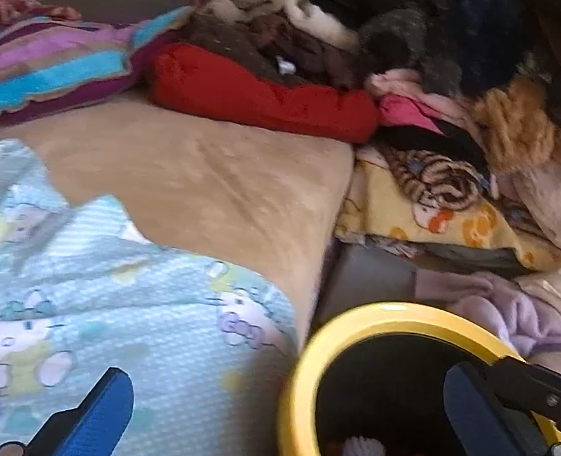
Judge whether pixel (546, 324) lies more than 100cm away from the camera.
No.

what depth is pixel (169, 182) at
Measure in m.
0.510m.

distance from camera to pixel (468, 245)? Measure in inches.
32.2in.

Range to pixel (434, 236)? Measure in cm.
83.0cm.

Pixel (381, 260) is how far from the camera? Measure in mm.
857mm.

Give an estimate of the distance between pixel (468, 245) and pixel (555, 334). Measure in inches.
12.1in.

